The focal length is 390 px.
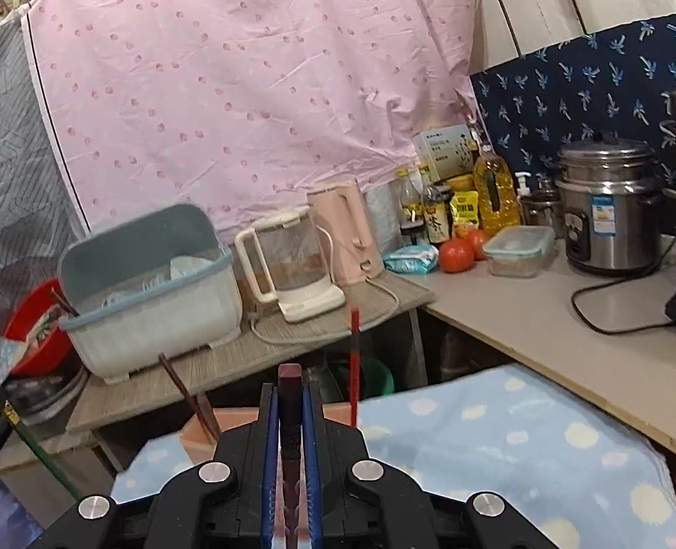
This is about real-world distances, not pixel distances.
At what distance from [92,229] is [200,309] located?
1.398 feet

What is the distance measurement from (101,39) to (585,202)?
1.206m

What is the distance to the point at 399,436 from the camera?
496 mm

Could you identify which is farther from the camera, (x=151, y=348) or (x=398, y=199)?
(x=398, y=199)

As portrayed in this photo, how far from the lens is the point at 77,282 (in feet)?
2.575

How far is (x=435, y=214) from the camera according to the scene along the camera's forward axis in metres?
1.100

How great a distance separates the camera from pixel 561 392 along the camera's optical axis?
482 millimetres

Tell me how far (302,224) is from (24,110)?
82.3 centimetres

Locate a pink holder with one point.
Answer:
(221, 431)

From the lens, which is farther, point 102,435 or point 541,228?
point 541,228

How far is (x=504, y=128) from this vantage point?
3.804 feet

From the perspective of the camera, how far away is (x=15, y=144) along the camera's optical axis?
72.8cm

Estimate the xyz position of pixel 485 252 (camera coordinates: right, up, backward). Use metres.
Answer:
(0.331, 0.052, -0.828)

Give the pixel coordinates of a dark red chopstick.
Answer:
(289,462)

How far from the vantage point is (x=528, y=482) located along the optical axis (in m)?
0.353

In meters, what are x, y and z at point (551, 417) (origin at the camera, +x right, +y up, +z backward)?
(0.294, -0.184, -0.444)

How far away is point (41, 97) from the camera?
730 mm

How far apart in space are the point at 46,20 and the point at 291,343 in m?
1.103

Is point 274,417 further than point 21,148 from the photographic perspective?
No
